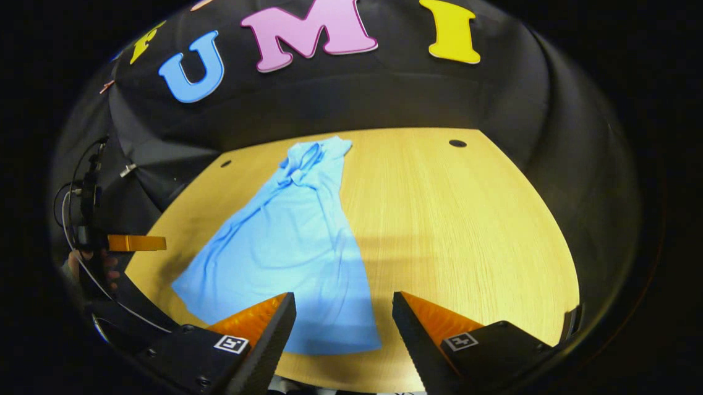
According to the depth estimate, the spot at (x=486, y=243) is 243 mm from the camera.
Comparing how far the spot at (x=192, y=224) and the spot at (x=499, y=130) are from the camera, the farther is the spot at (x=499, y=130).
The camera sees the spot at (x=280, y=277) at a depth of 252 mm.
